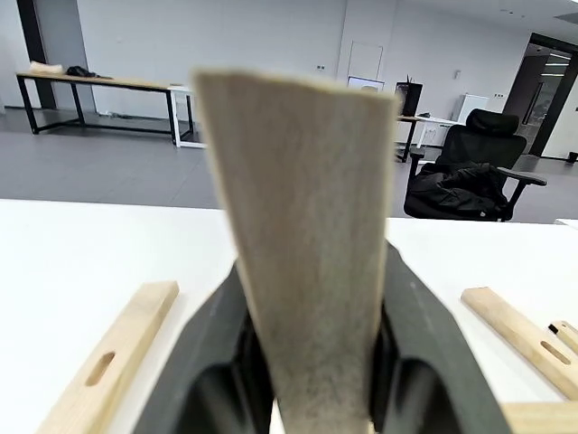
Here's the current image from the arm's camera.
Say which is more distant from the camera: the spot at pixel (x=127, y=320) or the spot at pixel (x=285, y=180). spot at pixel (x=127, y=320)
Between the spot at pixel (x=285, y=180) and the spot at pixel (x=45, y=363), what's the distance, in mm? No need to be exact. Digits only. 292
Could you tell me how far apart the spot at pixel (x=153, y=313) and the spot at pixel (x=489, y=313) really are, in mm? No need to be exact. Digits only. 358
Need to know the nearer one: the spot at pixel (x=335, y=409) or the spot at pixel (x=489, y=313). spot at pixel (x=335, y=409)
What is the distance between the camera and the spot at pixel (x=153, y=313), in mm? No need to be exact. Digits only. 260
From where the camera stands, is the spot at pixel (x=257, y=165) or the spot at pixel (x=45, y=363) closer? spot at pixel (x=257, y=165)
